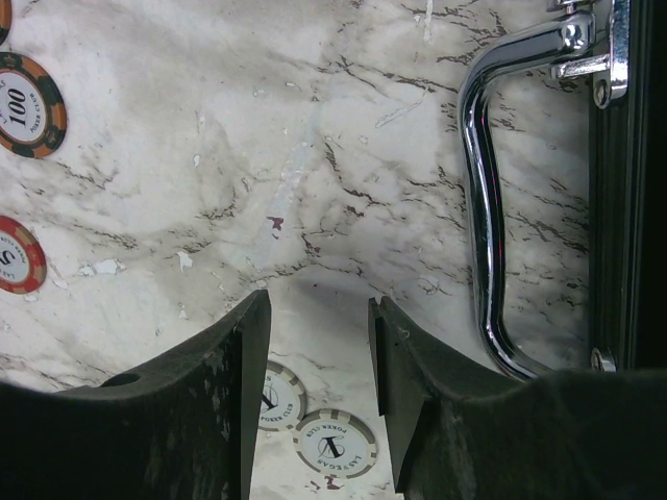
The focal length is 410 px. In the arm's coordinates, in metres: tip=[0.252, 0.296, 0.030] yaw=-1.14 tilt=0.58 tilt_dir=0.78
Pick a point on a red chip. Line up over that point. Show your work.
Red chip: at (22, 255)
Spot straight below the gripper: (330, 289)
Offset right in the image ≈ -0.149 m
Offset up in the image ≈ 0.006 m
Image right, in the arm's axes = (cos(yaw), sin(yaw)) = (cos(-1.14), sin(-1.14)) = (0.418, -0.909)
Image up, in the arm's axes = (-sin(yaw), cos(yaw)) = (0.909, 0.418)
Move = offset right × image right + offset up × image up = -0.149 × (0.418, -0.909) + 0.006 × (0.909, 0.418) = (-0.057, 0.138) m
Goal = tip + move = (0.252, 0.296) + (-0.057, 0.138) = (0.195, 0.434) m
Length of the move = √((-0.057)² + 0.138²) = 0.149 m
Lined up before moving (within 0.02 m)? 0.149 ≥ 0.02, so no
